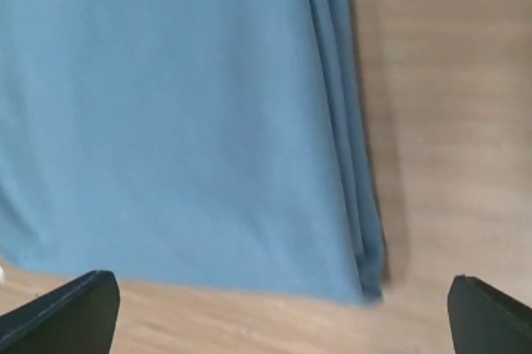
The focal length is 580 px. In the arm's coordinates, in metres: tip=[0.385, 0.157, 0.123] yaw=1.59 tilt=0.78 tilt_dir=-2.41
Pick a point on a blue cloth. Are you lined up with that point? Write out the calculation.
Blue cloth: at (134, 19)
Going straight down, the gripper lands at: (426, 189)
Error right in the image ≈ -0.140 m
Error up in the image ≈ 0.066 m
Image right, in the arm's axes = (cos(yaw), sin(yaw)) = (cos(1.59), sin(1.59)) = (-0.019, 1.000)
Image up, in the arm's axes = (-sin(yaw), cos(yaw)) = (-1.000, -0.019)
Move = error right · image right + error up · image up = -0.140 · (-0.019, 1.000) + 0.066 · (-1.000, -0.019) = (-0.063, -0.141) m
Target = tip + move = (0.385, 0.157) + (-0.063, -0.141) = (0.322, 0.016) m
Distance to move = √((-0.063)² + (-0.141)²) = 0.154 m
Lined up (within 0.02 m)? 0.154 ≥ 0.02, so no
